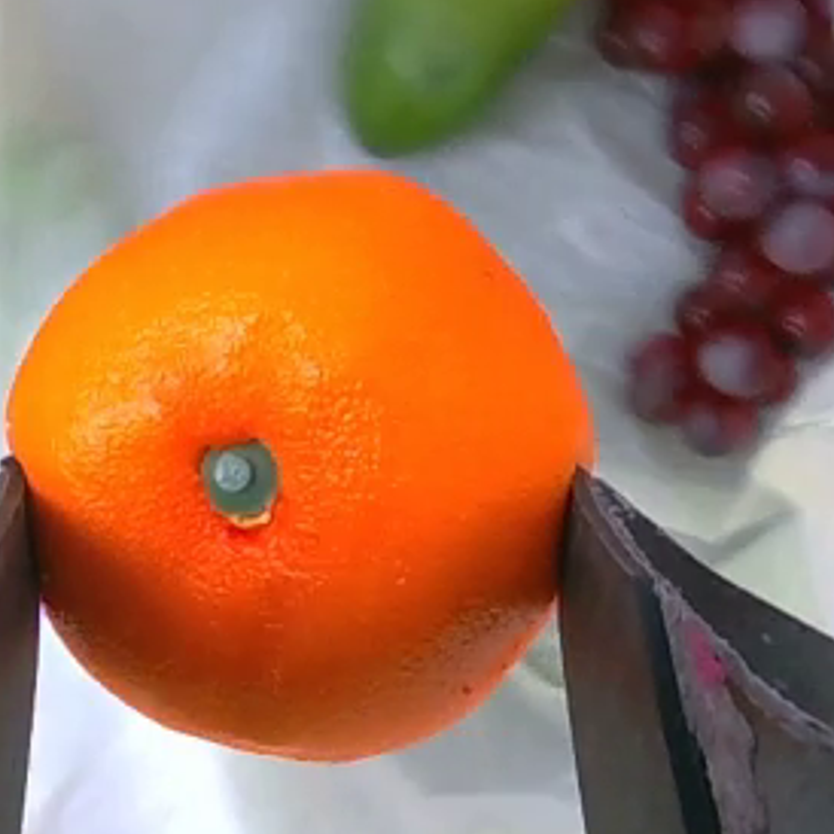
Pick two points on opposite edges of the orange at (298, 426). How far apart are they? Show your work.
True span ≈ 7.2 cm
Edges: (244, 185), (373, 755)
Span in pixels = √((373 − 244)² + (755 − 185)²) = 584 px
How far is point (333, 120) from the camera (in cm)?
37.5
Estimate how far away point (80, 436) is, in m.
0.137
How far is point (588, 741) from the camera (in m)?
0.130
